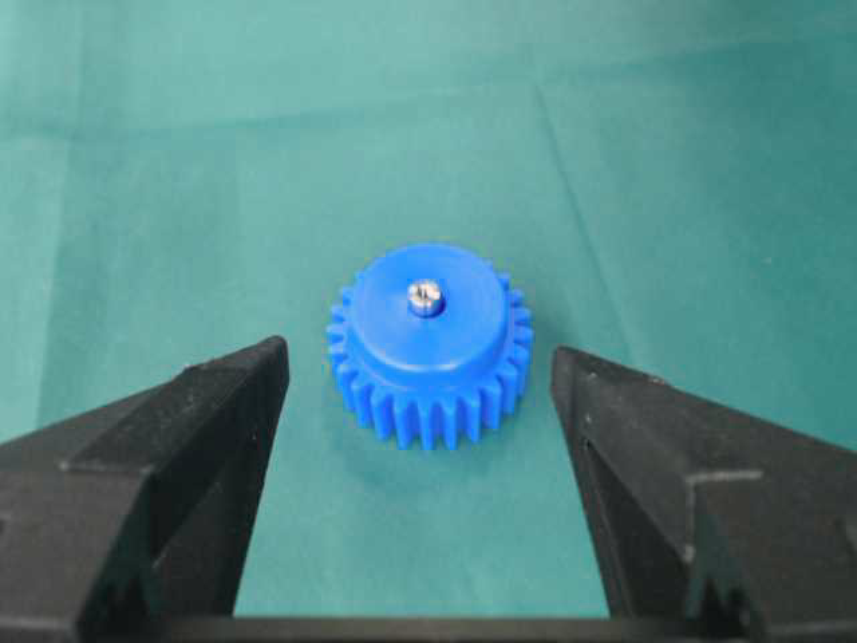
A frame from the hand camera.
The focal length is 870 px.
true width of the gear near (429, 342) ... 0.076 m.
